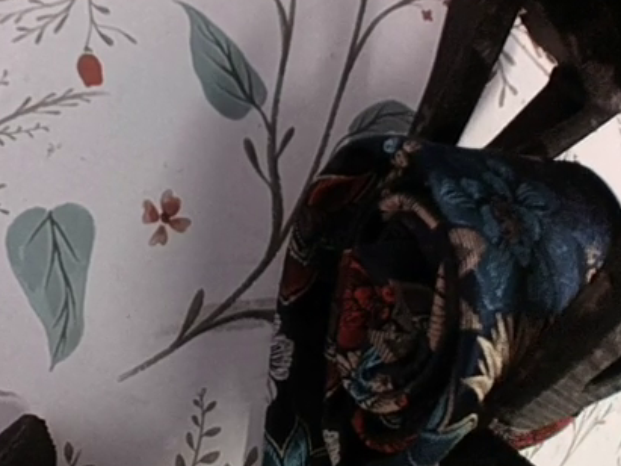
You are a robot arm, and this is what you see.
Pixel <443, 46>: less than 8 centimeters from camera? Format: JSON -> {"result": false}
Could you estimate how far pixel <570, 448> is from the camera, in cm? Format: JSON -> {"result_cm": 14.9}
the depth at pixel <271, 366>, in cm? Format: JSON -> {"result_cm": 11.4}
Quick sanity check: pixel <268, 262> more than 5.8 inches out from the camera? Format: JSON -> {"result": false}
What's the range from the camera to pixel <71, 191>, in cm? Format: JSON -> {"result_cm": 10.1}
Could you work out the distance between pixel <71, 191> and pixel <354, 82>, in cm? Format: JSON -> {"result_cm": 7.4}
